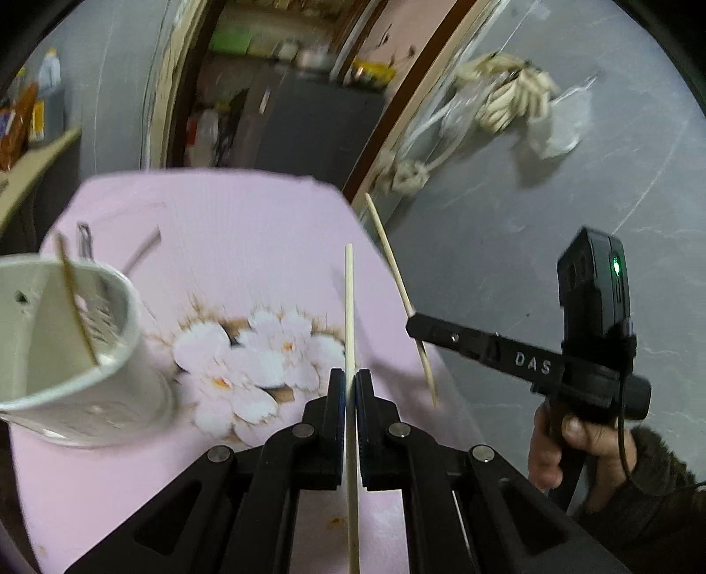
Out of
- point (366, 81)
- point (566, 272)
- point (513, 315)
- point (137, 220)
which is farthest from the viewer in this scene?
point (366, 81)

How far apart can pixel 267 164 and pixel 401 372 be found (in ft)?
3.462

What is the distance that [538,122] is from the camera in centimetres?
41.4

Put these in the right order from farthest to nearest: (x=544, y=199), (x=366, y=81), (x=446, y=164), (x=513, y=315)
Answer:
(x=366, y=81) > (x=446, y=164) > (x=513, y=315) > (x=544, y=199)

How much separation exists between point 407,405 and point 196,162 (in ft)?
5.447

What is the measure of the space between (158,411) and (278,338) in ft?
0.424

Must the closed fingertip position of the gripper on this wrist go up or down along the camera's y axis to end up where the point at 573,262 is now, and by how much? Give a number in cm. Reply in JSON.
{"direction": "up", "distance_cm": 6.9}

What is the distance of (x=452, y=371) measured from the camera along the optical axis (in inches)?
31.18

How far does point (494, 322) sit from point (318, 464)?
0.728 metres

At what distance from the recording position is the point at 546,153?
0.421 meters

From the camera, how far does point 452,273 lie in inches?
30.70

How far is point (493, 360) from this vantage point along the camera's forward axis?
0.131 metres

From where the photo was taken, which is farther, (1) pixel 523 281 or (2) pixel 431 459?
(1) pixel 523 281

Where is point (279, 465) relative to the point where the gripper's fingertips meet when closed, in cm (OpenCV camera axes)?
(-1.8, 0.7, -6.8)

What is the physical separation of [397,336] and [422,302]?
0.611 m

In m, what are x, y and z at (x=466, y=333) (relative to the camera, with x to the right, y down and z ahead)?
(0.074, 0.016, 0.160)

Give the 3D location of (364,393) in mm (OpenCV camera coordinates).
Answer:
(6, 33, 100)

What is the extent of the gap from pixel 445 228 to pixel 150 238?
0.779 m

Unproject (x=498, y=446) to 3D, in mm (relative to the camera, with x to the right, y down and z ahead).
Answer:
(440, 408, 632)

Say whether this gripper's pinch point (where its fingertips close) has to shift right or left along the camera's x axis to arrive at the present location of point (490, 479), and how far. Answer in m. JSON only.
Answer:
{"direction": "right", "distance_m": 0.038}

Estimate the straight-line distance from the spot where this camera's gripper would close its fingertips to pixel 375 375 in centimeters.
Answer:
14.2

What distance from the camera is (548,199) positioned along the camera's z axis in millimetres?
496

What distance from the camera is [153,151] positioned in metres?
0.474

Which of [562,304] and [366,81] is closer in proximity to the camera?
[562,304]

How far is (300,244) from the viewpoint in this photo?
34.0 cm

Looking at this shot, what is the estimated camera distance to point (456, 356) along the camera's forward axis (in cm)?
77.7

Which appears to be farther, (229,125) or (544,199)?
(229,125)
